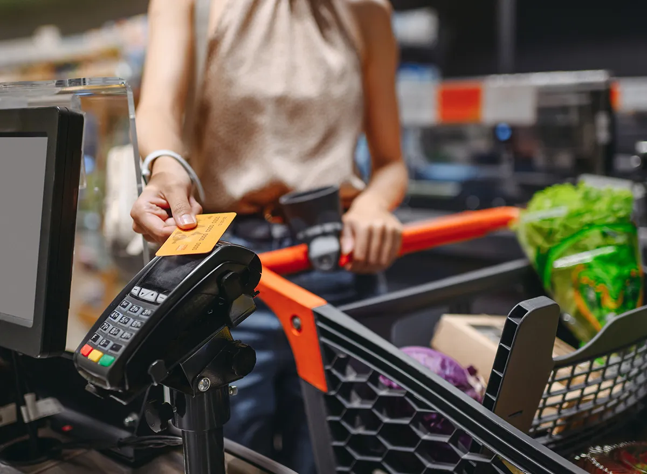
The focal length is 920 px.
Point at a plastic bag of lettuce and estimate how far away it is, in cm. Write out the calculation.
Position in the image: (585, 252)
Endpoints: (562, 184), (608, 318)
Apparent size = √((608 − 562)² + (318 − 184)²) = 142 px
Physical size ≈ 20.1 cm
Depth = focal length × physical size ÷ apparent size = 920 × 20.1 ÷ 142 = 130.2 cm
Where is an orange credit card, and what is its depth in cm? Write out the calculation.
Position in the image: (197, 235)
Endpoints: (157, 255), (235, 215)
Apparent size = √((235 − 157)² + (255 − 215)²) = 88 px
Physical size ≈ 8.9 cm
Depth = focal length × physical size ÷ apparent size = 920 × 8.9 ÷ 88 = 93.0 cm
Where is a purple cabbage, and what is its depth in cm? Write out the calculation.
Position in the image: (451, 377)
Endpoints: (433, 350), (447, 461)
Apparent size = √((447 − 433)² + (461 − 350)²) = 112 px
Physical size ≈ 14.1 cm
Depth = focal length × physical size ÷ apparent size = 920 × 14.1 ÷ 112 = 115.8 cm
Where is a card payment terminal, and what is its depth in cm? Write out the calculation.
Position in the image: (167, 321)
Endpoints: (88, 381), (253, 253)
Apparent size = √((253 − 88)² + (381 − 253)²) = 209 px
Physical size ≈ 20.2 cm
Depth = focal length × physical size ÷ apparent size = 920 × 20.2 ÷ 209 = 88.9 cm
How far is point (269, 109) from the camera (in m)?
1.353
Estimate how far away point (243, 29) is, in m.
1.355
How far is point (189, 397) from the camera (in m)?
0.930
